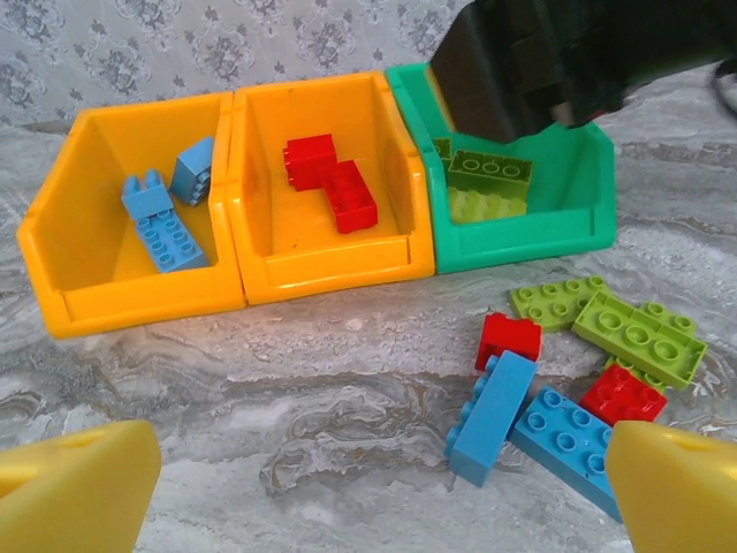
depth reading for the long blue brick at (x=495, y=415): 0.22m
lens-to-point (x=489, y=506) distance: 0.22m
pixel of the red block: (x=509, y=338)
